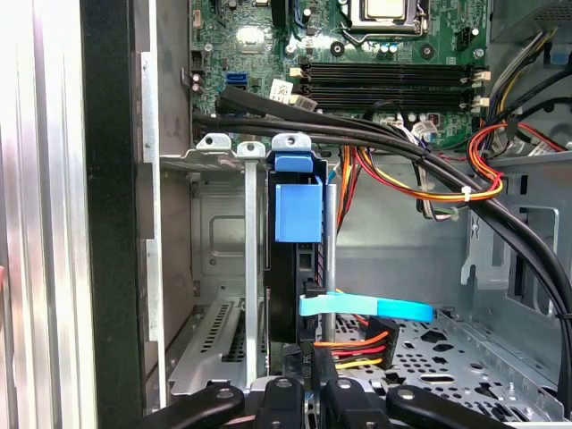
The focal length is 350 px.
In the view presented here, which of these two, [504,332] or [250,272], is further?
[504,332]

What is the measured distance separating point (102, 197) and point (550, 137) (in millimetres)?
358

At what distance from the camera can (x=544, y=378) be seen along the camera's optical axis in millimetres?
216

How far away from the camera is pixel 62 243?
314 millimetres

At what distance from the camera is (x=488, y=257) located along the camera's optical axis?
265 millimetres

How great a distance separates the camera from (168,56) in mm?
233

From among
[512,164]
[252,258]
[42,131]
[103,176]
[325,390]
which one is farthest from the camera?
[42,131]

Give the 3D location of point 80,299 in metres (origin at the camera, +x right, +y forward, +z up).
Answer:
(-0.187, 0.319, -0.074)

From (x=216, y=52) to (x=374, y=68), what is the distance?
0.425 ft

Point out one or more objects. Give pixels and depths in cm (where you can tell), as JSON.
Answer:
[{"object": "light blue data cable", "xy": [365, 309]}, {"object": "metal drive cage", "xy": [219, 222], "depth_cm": 31.4}, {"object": "disk", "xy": [295, 215], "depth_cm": 16.0}]

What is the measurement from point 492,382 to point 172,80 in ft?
0.928

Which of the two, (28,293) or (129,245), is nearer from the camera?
(129,245)

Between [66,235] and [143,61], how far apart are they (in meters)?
0.234

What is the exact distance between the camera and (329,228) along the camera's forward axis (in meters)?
0.169

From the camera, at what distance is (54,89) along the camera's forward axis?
11.95 inches

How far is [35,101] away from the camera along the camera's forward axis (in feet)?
0.995

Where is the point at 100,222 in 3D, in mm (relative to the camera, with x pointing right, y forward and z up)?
(-74, 141, -1)

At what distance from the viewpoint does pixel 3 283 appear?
31.1 cm
